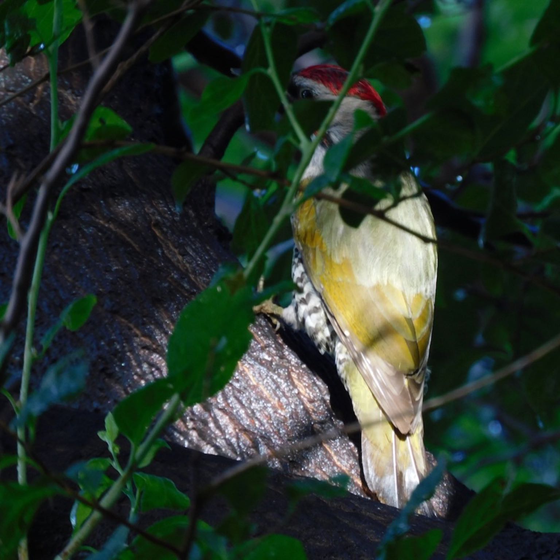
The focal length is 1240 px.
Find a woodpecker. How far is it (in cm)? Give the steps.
Pixel: (368, 296)
Edge pixels: (327, 64), (401, 505)
Size in the image = sqrt((401 - 327)**2 + (505 - 64)**2) = 447 px
Physical size ~ 29.3 cm
Depth = focal length * physical size / size in the image = 1240 * 29.3 / 447 = 81.3 cm
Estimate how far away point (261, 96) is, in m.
0.546
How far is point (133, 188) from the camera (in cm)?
68.9
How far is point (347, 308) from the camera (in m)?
0.807
